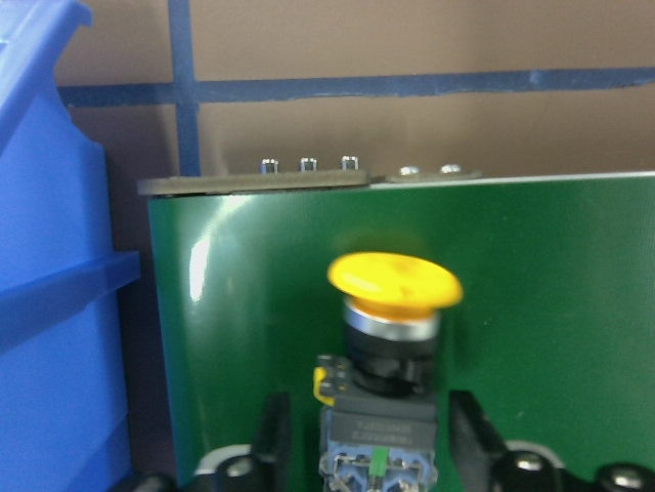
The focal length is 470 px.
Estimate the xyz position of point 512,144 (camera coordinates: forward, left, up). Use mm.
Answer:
(226, -86, 48)

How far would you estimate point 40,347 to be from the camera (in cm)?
15.8

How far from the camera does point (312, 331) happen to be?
0.557ft

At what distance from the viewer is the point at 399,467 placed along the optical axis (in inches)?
5.97

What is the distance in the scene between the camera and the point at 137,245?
0.765 ft

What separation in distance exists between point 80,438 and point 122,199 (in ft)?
0.35

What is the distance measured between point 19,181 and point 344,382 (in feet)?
0.40

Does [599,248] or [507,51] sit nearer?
[599,248]

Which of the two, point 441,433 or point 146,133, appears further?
point 146,133

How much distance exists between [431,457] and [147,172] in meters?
0.18

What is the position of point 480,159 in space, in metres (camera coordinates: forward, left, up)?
(0.227, -0.071, 0.041)

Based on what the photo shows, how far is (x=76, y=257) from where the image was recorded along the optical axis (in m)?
0.19

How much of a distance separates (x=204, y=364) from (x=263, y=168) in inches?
3.72

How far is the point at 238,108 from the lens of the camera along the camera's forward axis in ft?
0.73

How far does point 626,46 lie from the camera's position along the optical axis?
220 mm

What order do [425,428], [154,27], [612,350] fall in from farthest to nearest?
[154,27] > [612,350] > [425,428]

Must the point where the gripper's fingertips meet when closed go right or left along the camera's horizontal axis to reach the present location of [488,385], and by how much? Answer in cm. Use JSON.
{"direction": "right", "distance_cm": 4.5}

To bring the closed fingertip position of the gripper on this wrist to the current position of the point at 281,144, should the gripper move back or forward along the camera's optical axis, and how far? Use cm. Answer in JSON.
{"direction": "forward", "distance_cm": 6.5}

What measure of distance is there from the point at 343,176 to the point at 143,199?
11.7 cm

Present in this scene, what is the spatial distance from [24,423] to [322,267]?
0.350 ft

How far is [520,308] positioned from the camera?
0.17m

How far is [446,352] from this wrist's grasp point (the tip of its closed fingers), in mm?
37

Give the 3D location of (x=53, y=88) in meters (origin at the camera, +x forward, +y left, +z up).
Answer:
(0.174, 0.103, 0.058)

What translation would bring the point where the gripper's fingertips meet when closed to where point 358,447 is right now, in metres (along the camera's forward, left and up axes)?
(-0.011, 0.003, -0.005)

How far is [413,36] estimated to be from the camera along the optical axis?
219mm

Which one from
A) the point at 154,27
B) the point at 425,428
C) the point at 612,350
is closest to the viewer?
the point at 425,428

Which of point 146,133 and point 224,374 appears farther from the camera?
point 146,133
